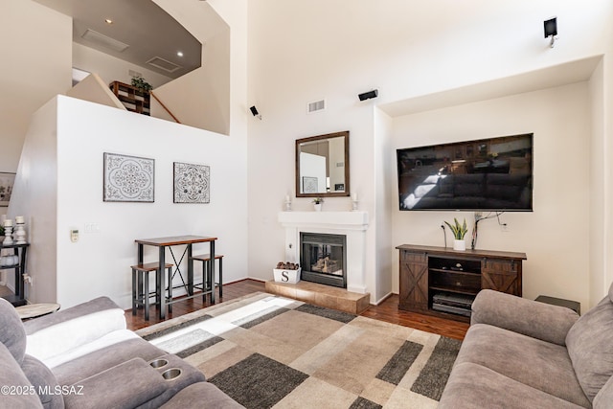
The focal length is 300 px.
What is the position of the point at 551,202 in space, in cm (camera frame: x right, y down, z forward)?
(280, -2, 347)

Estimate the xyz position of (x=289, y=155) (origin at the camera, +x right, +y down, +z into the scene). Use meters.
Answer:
(-0.27, -0.80, 4.97)

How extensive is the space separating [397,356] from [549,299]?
71.9 inches

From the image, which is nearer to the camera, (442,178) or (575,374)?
(575,374)

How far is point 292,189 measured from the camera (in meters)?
4.96

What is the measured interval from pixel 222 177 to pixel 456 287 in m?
3.85

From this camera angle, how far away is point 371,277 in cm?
410

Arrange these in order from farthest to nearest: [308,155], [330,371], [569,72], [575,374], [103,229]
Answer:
[308,155]
[103,229]
[569,72]
[330,371]
[575,374]

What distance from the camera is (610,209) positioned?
270 centimetres

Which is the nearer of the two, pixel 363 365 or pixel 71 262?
pixel 363 365

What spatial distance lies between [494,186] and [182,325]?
3821 mm

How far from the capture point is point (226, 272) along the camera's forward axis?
5.12 meters

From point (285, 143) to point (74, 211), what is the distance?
9.82 feet

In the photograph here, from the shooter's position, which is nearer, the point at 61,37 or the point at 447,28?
the point at 447,28

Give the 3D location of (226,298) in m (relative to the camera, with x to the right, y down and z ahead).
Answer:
(-1.15, 1.35, 4.36)

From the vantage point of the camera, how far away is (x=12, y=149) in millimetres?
5398

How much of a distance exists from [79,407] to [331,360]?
1901 mm

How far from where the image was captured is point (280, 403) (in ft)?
6.66

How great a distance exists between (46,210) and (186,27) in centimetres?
395

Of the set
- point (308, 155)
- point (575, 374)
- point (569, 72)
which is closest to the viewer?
point (575, 374)

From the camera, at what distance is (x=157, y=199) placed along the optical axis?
167 inches

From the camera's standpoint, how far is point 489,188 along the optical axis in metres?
3.47

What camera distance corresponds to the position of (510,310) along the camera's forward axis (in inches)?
83.7
